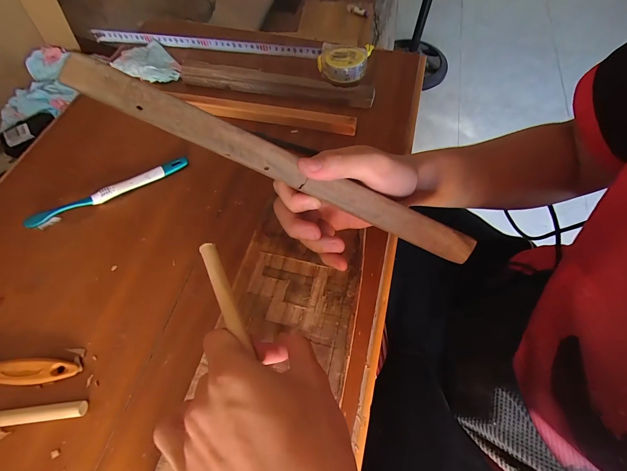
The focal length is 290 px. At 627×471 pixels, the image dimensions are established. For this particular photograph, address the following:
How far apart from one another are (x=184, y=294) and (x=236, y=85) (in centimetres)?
31.3

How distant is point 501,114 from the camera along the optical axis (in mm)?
1433

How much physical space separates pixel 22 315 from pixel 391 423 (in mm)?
420

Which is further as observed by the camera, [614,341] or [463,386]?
[463,386]

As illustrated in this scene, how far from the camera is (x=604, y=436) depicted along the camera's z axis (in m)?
0.179

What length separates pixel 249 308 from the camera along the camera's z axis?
254mm

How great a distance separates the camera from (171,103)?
0.632 ft

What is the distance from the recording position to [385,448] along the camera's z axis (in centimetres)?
33.0

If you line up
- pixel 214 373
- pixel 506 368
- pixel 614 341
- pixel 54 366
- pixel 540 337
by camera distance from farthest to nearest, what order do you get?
pixel 506 368, pixel 54 366, pixel 540 337, pixel 614 341, pixel 214 373

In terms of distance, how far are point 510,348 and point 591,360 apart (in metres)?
0.139

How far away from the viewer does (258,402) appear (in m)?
0.143

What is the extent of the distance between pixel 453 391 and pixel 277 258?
26.7cm

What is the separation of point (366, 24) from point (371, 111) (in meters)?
0.730

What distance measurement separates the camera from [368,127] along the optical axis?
0.400 m

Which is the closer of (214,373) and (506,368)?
(214,373)

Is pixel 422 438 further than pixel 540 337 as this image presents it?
Yes

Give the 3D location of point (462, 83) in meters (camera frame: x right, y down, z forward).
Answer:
(0.736, -0.752, 1.415)

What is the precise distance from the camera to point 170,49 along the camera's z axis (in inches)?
19.51

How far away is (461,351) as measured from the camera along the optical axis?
13.74 inches

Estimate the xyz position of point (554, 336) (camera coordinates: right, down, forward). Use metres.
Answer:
(0.183, 0.077, 0.218)

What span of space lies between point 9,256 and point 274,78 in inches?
15.38

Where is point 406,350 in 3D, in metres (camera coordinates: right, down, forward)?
(0.123, 0.152, 0.378)

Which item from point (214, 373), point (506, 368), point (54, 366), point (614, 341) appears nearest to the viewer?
point (214, 373)
